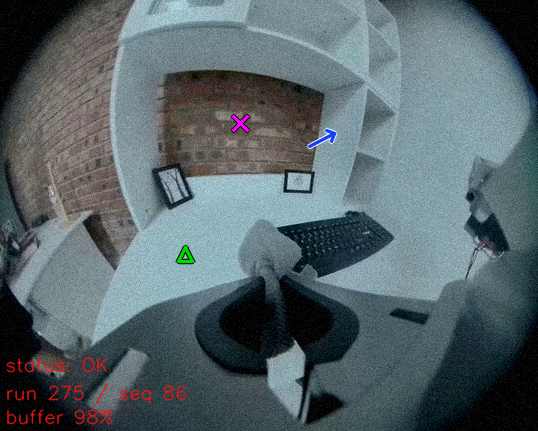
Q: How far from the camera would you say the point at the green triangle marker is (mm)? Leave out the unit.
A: 247
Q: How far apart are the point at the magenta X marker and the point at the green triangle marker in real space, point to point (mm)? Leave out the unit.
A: 547
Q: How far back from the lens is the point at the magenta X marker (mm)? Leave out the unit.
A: 485
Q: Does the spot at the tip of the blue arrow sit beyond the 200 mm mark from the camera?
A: yes
